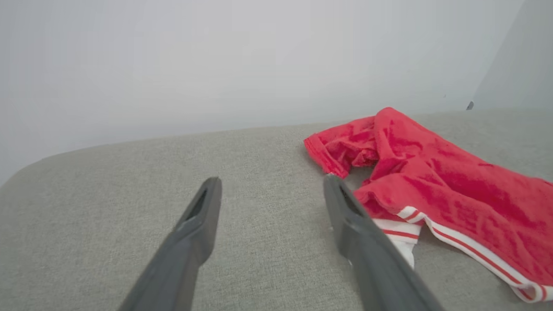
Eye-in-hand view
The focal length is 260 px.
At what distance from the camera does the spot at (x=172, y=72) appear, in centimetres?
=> 45.6 centimetres
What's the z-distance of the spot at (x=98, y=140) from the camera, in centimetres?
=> 50.0 centimetres
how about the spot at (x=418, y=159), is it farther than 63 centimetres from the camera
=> No
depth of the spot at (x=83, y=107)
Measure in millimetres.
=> 454 millimetres
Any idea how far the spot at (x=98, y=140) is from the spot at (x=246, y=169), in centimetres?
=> 35.3 centimetres
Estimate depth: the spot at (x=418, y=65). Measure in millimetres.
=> 597 millimetres
